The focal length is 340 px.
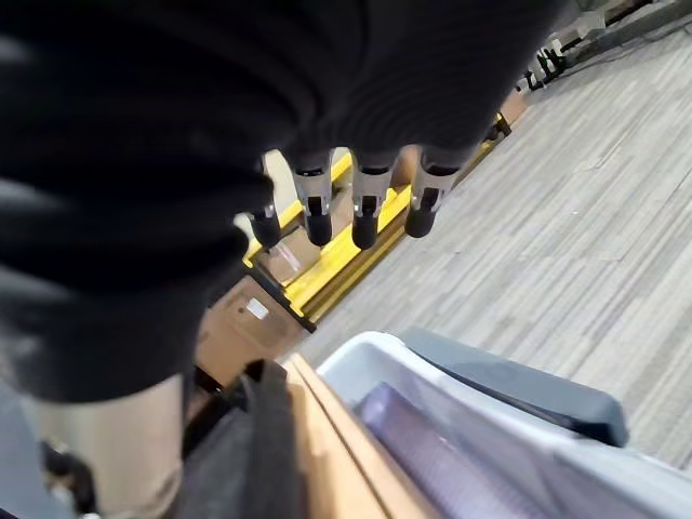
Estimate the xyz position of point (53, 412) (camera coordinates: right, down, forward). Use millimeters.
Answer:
(-84, 42, 101)

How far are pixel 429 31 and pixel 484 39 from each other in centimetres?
1.3

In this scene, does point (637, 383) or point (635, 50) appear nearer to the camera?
point (637, 383)

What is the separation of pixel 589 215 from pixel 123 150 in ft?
3.922

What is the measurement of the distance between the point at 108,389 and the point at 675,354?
0.788m

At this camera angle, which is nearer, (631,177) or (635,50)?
(631,177)

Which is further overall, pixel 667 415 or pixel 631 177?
pixel 631 177

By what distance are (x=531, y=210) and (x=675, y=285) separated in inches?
23.98

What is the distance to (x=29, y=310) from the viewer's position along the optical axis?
86 mm

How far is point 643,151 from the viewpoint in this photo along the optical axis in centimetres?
100.5

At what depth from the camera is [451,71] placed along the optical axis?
0.078 m

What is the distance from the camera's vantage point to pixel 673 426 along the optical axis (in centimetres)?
47.9

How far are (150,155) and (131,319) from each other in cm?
4.4

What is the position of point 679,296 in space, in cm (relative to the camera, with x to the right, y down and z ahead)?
(65.2, 4.2, 62.0)

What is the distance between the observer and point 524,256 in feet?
3.357

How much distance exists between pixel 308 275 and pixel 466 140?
1596 millimetres

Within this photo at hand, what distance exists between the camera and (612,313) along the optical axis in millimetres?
695

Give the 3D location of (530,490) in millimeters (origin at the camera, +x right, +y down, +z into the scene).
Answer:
(114, 123, 191)

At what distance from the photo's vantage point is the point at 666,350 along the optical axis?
0.566 m

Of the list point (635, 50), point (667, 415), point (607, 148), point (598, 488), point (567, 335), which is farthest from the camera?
point (635, 50)

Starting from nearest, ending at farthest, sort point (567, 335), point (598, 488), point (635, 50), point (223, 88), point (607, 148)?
point (223, 88), point (598, 488), point (567, 335), point (607, 148), point (635, 50)

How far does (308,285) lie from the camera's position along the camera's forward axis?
167.8cm

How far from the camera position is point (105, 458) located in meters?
0.112
